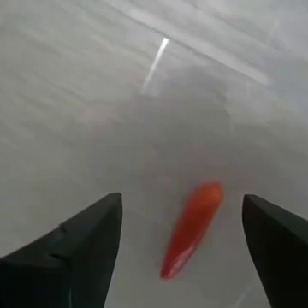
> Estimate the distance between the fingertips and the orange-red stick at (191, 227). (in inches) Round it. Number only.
1
